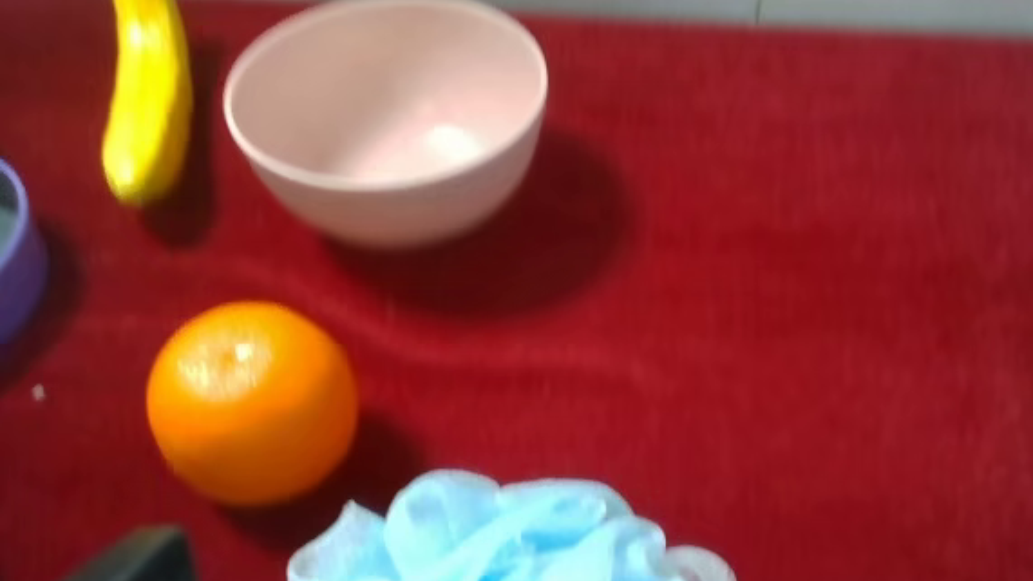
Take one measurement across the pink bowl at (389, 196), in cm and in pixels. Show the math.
Actual size: about 14.1 cm
Edge pixels: (225, 120), (541, 120)
Size in the image = 541 - 225 = 316 px
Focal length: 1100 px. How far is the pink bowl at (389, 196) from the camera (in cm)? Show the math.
Distance = focal length * actual size / size in the image = 1100 * 14.1 / 316 = 49.1 cm
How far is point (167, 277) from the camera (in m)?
0.530
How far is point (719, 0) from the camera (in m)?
0.702
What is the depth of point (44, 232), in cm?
55.4
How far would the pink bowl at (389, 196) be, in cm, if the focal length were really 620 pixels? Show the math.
Distance = focal length * actual size / size in the image = 620 * 14.1 / 316 = 27.7 cm
